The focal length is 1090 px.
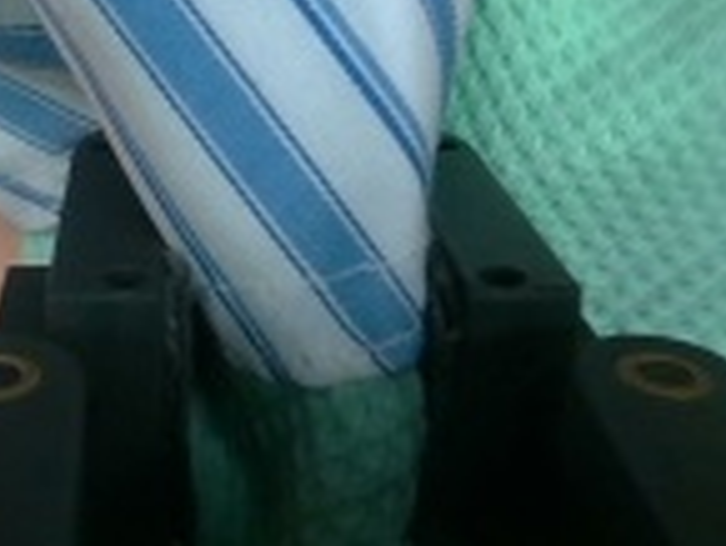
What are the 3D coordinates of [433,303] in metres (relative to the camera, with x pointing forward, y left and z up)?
(0.086, -0.005, -0.002)

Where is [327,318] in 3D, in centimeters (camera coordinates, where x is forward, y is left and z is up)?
(8.5, 0.3, -0.3)

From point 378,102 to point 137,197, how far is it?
0.078ft

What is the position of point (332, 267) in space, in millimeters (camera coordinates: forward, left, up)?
(84, 3, 0)

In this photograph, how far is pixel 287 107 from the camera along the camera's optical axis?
0.264 feet

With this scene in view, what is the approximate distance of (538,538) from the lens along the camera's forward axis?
0.086 meters

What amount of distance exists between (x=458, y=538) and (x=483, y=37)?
4.6 centimetres

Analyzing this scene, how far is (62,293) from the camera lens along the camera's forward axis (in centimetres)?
7.9

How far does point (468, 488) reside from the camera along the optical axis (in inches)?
3.38

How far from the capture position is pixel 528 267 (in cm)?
8.5

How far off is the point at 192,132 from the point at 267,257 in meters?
0.011

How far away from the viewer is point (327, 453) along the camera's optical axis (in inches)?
3.37

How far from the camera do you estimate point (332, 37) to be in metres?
0.080

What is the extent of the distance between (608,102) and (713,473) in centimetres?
4.6

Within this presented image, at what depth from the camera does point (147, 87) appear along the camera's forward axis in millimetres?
79

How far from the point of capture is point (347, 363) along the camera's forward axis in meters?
0.086
